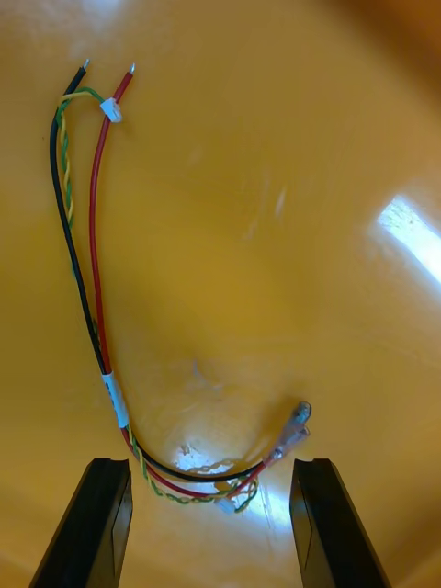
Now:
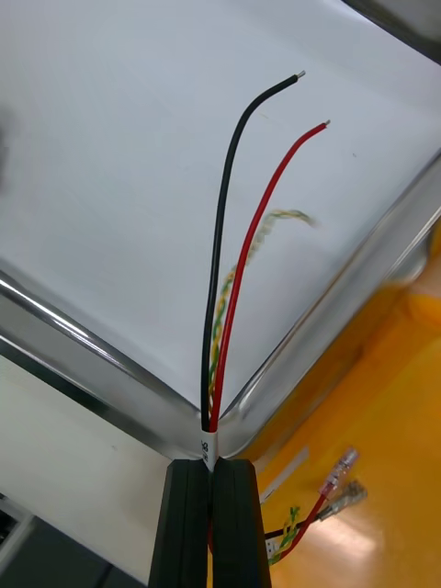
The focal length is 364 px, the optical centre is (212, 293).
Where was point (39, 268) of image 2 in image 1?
out of view
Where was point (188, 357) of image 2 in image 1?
out of view
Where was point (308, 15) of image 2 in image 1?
out of view
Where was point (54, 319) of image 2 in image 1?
out of view
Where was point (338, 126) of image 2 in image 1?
out of view
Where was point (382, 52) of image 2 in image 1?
out of view
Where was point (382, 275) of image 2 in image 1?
out of view
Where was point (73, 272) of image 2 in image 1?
out of view
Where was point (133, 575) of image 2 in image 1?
out of view
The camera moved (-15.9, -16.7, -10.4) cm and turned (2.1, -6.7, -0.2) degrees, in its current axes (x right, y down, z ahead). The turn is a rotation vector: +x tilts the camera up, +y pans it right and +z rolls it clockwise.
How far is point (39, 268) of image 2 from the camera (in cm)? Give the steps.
In image 1: out of view, so can't triangulate
Depth ≈ 21.5 cm
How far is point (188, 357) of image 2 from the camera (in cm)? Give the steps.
In image 1: out of view, so can't triangulate
Depth ≈ 21.7 cm
